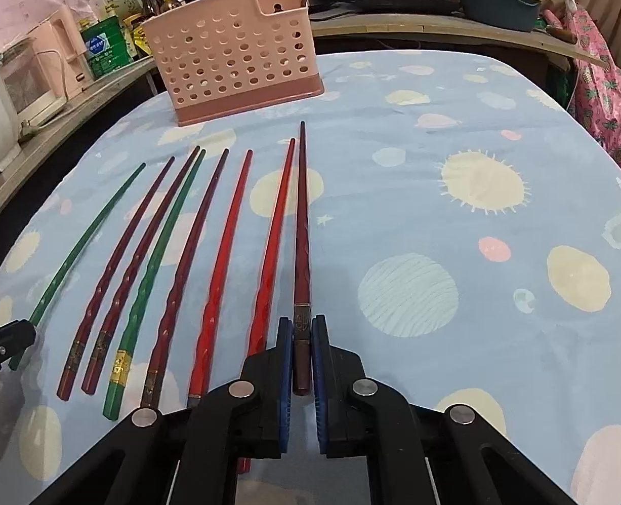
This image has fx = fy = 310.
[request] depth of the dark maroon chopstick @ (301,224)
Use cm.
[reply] 18.8 centimetres
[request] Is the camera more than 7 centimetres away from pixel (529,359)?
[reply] yes
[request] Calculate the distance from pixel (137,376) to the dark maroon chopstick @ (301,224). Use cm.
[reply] 12.9 centimetres
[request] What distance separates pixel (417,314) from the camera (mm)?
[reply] 139 millimetres
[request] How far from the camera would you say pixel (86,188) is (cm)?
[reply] 29.6 centimetres
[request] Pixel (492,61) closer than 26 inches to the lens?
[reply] yes
